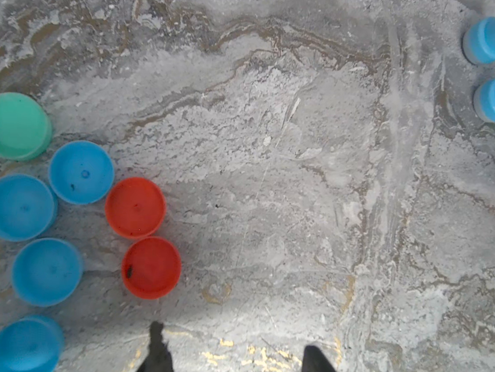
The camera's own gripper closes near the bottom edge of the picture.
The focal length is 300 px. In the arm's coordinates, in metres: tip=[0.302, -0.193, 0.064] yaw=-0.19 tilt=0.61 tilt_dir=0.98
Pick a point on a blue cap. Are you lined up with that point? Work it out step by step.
Blue cap: pixel (27, 346)
Spot straight below the gripper: (208, 313)
Error right in the image ~ -0.077 m
Error up in the image ~ -0.006 m
Image right, in the arm's axes = (cos(yaw), sin(yaw)) = (cos(-0.19), sin(-0.19)) = (0.982, -0.189)
Image up, in the arm's axes = (-sin(yaw), cos(yaw)) = (0.189, 0.982)
Move = error right * image right + error up * image up = -0.077 * (0.982, -0.189) + (-0.006) * (0.189, 0.982) = (-0.077, 0.009) m
Target = tip + move = (0.302, -0.193) + (-0.077, 0.009) = (0.225, -0.184) m
Length of the move = sqrt((-0.077)**2 + 0.009**2) = 0.078 m
Lined up (within 0.02 m)? 0.078 >= 0.02, so no
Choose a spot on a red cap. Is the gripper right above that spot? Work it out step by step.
Red cap: pixel (150, 268)
Spot straight below the gripper: (208, 313)
Error right in the image ~ -0.029 m
Error up in the image ~ 0.022 m
Image right, in the arm's axes = (cos(yaw), sin(yaw)) = (cos(-0.19), sin(-0.19)) = (0.982, -0.189)
Image up, in the arm's axes = (-sin(yaw), cos(yaw)) = (0.189, 0.982)
Move = error right * image right + error up * image up = -0.029 * (0.982, -0.189) + 0.022 * (0.189, 0.982) = (-0.024, 0.027) m
Target = tip + move = (0.302, -0.193) + (-0.024, 0.027) = (0.278, -0.166) m
Length of the move = sqrt((-0.024)**2 + 0.027**2) = 0.036 m
Lined up (within 0.02 m)? 0.036 >= 0.02, so no
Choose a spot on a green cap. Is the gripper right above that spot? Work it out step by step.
Green cap: pixel (12, 123)
Spot straight below the gripper: (208, 313)
Error right in the image ~ -0.086 m
Error up in the image ~ 0.081 m
Image right, in the arm's axes = (cos(yaw), sin(yaw)) = (cos(-0.19), sin(-0.19)) = (0.982, -0.189)
Image up, in the arm's axes = (-sin(yaw), cos(yaw)) = (0.189, 0.982)
Move = error right * image right + error up * image up = -0.086 * (0.982, -0.189) + 0.081 * (0.189, 0.982) = (-0.069, 0.096) m
Target = tip + move = (0.302, -0.193) + (-0.069, 0.096) = (0.233, -0.097) m
Length of the move = sqrt((-0.069)**2 + 0.096**2) = 0.118 m
Lined up (within 0.02 m)? 0.118 >= 0.02, so no
